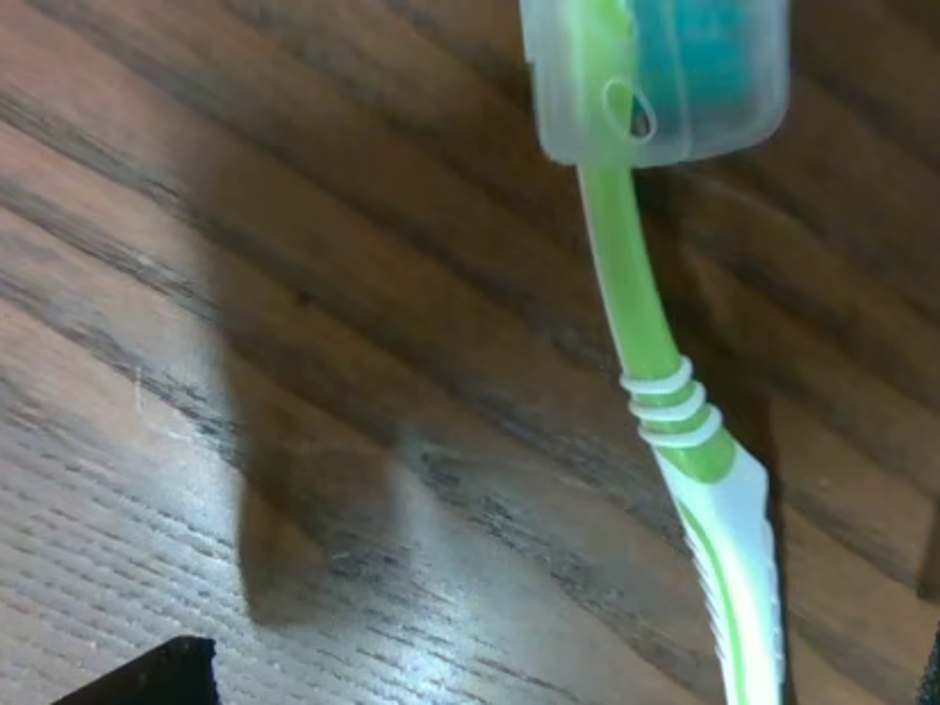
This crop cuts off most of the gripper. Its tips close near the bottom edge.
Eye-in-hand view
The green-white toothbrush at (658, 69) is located 72 millimeters from the end effector's fingertips.
